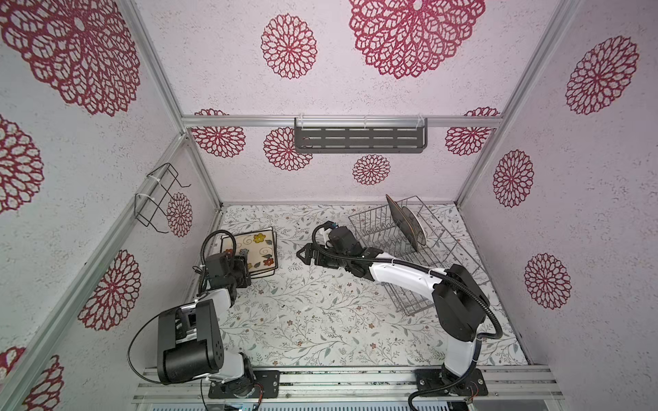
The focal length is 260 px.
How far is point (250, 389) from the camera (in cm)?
72.5
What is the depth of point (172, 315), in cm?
46.7
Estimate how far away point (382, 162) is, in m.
1.12
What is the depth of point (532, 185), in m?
0.85
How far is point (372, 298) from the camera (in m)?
0.94
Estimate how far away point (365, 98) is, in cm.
89.6
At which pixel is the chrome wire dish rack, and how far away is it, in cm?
(407, 228), 104.7 cm
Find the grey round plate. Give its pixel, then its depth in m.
(416, 224), 0.917 m
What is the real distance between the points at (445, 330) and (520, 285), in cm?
57.4
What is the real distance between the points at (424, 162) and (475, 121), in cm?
23.8
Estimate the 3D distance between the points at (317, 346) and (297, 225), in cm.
52.8
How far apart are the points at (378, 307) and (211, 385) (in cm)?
57.8
